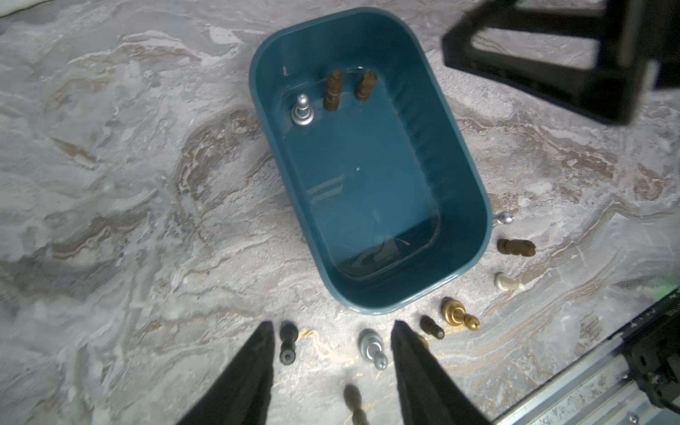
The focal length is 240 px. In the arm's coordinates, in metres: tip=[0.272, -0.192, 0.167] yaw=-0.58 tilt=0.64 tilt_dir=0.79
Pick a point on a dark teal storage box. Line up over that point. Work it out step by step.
Dark teal storage box: at (390, 199)
Spot straight below the gripper: (314, 278)
Offset right in the image ≈ 0.084 m
Offset up in the image ≈ 0.079 m
Image right, in the arm's axes = (cos(yaw), sin(yaw)) = (cos(-0.58), sin(-0.58)) = (0.836, -0.548)
Image up, in the arm's axes = (-sin(yaw), cos(yaw)) = (0.548, 0.836)
Move = offset right × image right + offset up × image up = 0.084 × (0.836, -0.548) + 0.079 × (0.548, 0.836) = (0.114, 0.020) m
Goal = tip + move = (0.272, -0.192) + (0.114, 0.020) = (0.386, -0.172) m
Length of the move = √(0.114² + 0.020²) = 0.116 m
Lined up before moving (within 0.02 m)? 0.116 ≥ 0.02, so no
